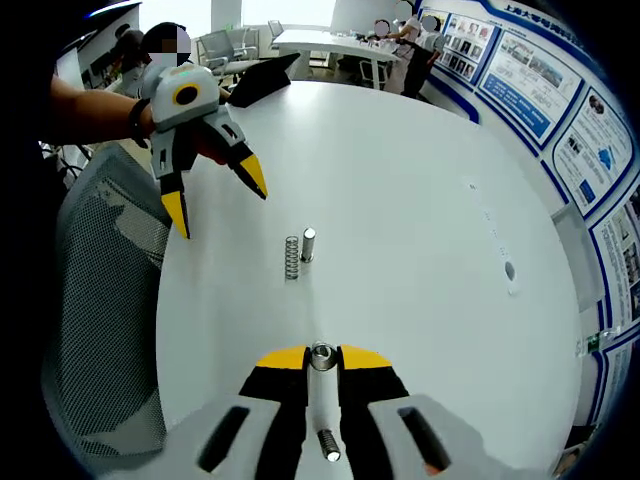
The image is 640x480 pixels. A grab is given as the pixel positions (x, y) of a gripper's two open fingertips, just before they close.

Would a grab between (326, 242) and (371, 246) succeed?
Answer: No

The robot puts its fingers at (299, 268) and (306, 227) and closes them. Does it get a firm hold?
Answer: Yes

